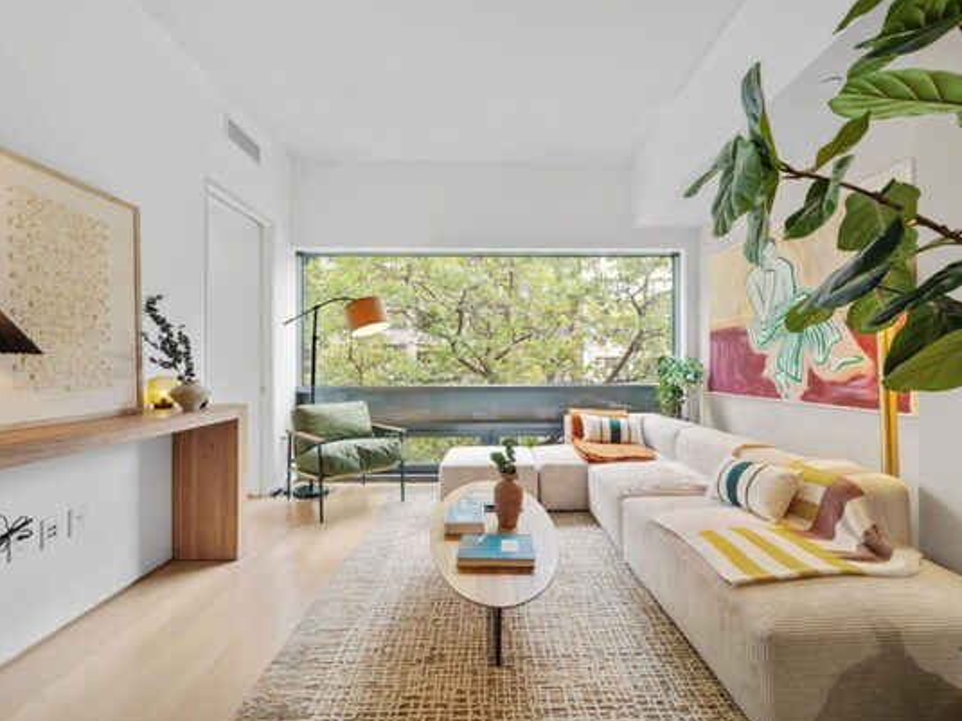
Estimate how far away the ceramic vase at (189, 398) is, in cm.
283.5
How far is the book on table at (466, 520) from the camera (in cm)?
239.8
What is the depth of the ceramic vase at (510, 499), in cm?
241.4
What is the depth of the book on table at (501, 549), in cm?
207.6
